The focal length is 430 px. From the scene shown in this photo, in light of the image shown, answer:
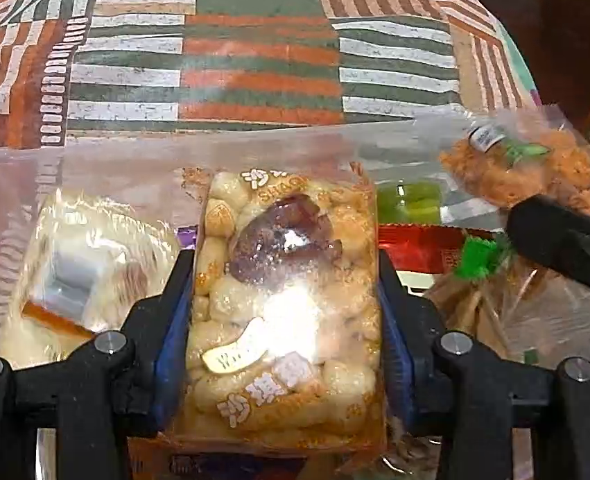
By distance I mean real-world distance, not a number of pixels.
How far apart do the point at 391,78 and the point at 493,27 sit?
20.5 centimetres

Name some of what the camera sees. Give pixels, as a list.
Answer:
- clear plastic box [8, 193]
- clear wrap [91, 262]

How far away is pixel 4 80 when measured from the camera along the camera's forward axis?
0.228m

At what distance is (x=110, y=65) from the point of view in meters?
0.246

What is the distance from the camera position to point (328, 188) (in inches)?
4.37

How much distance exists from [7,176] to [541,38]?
2.158 metres

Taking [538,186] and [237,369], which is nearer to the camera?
[237,369]

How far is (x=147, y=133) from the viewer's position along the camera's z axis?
0.835 ft

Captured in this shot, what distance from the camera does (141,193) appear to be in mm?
231

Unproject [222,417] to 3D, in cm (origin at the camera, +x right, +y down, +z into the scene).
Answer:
(-1.5, 3.9, 8.7)

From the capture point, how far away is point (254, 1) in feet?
1.024

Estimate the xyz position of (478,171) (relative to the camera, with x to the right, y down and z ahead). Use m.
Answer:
(0.067, -0.023, 0.144)

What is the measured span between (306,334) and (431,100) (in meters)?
0.292

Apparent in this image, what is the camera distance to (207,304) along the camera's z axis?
0.315 ft

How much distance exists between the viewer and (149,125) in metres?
0.255

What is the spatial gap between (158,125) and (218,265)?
0.621ft

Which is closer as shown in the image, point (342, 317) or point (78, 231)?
point (342, 317)

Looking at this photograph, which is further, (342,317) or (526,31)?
(526,31)
